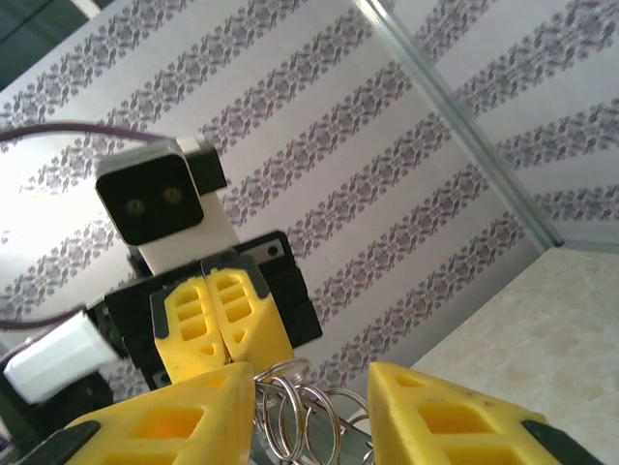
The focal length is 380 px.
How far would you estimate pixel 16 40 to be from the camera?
8.580ft

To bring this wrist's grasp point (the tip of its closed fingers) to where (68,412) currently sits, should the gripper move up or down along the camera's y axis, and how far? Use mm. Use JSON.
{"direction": "down", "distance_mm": 164}

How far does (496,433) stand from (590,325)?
0.608 metres

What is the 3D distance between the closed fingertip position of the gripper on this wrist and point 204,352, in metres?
0.065

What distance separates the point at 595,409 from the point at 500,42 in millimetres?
522

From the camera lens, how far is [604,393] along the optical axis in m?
0.436

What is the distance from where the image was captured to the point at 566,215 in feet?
2.420

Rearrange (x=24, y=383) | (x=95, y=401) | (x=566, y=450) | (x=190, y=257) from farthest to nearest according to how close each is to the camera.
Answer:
1. (x=95, y=401)
2. (x=24, y=383)
3. (x=190, y=257)
4. (x=566, y=450)

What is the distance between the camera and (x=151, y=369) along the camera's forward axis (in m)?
0.207

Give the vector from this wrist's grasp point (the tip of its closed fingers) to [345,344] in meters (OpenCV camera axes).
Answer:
(0.076, 0.194, 0.718)

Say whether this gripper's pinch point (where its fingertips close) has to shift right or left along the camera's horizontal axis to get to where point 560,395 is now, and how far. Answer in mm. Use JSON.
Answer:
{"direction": "right", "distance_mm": 315}

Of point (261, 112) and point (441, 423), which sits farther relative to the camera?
point (261, 112)

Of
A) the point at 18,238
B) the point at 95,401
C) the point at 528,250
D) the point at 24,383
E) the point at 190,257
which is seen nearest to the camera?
the point at 190,257

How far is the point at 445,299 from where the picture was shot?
0.822 m

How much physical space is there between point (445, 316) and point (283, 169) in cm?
46.8

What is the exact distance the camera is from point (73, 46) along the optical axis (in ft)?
2.426

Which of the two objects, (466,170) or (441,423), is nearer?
(441,423)

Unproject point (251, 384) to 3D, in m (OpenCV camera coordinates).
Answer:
(-0.014, 0.035, 0.091)

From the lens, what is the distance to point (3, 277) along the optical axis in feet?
2.480

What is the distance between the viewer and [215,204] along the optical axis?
0.205m

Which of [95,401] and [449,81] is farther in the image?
[449,81]

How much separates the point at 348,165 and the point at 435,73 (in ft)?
0.834

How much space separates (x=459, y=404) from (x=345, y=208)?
736mm

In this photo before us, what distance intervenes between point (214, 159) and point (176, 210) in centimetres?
3.2

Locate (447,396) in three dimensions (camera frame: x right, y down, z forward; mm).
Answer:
(26, 30, 71)

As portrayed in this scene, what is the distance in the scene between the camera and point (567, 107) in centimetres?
56.2

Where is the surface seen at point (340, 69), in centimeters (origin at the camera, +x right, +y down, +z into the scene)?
(6.4, -34.5, 78.3)
